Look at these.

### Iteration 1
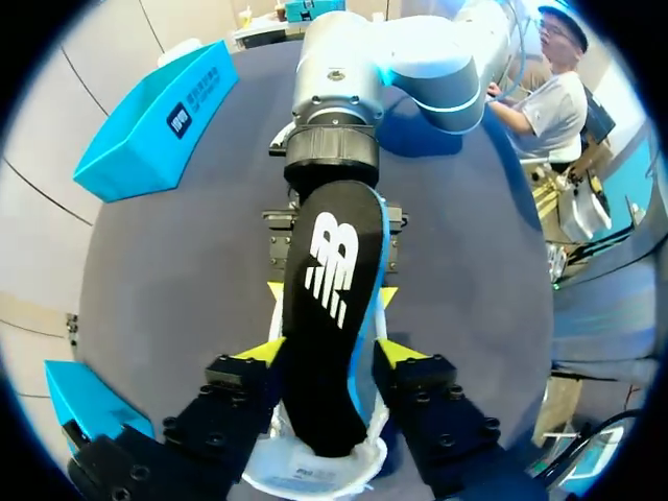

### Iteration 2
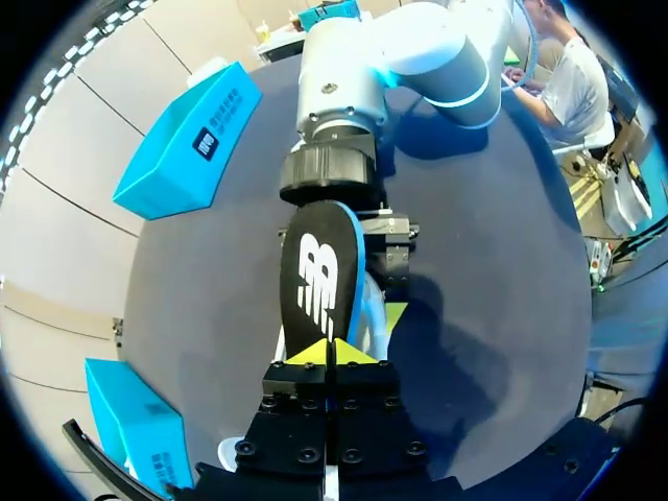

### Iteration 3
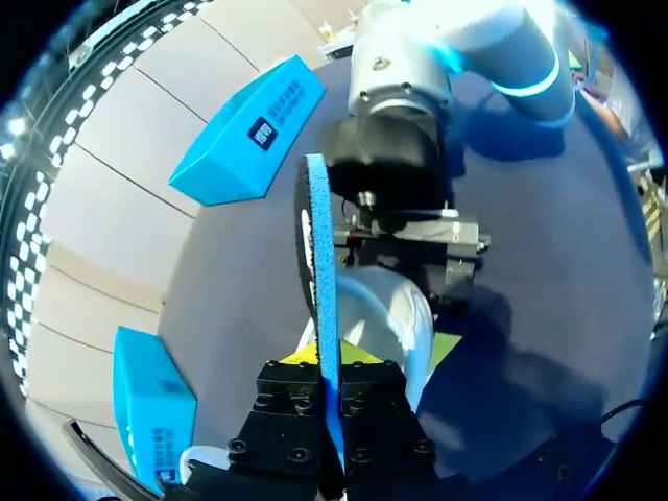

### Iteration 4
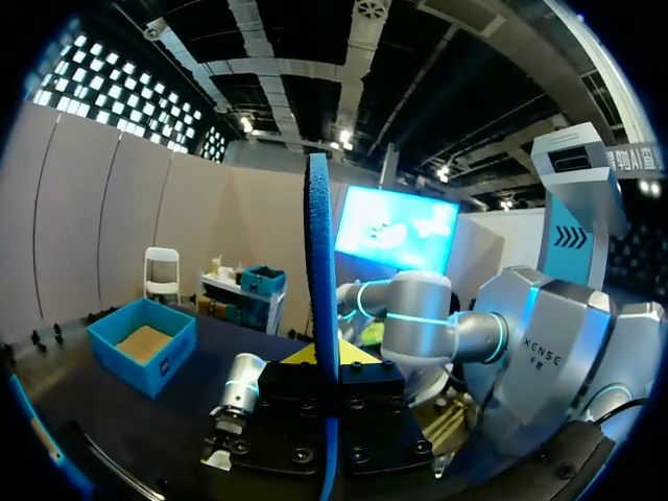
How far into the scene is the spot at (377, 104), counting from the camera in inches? 167.3
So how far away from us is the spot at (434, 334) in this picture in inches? 13.6
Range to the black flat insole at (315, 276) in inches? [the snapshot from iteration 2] 5.0
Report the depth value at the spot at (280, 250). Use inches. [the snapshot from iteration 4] 97.4
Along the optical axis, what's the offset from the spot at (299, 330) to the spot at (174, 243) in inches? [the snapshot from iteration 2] 9.6
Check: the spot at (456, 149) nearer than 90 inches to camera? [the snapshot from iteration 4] No
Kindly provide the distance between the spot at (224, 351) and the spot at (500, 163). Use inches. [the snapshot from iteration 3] 18.1
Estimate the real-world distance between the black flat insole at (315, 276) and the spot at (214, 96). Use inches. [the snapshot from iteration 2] 17.9
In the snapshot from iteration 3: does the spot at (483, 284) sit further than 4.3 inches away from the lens Yes
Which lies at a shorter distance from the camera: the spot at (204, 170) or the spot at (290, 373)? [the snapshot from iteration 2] spot at (290, 373)
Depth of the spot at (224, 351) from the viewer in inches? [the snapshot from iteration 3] 11.6
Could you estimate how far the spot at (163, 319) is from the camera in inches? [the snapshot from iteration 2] 12.8
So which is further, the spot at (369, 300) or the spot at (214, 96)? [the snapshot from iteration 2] spot at (214, 96)
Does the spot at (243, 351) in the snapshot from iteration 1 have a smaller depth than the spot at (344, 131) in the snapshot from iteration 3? No
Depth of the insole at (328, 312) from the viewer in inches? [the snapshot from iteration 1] 4.8
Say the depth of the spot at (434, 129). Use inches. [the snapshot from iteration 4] 174.4
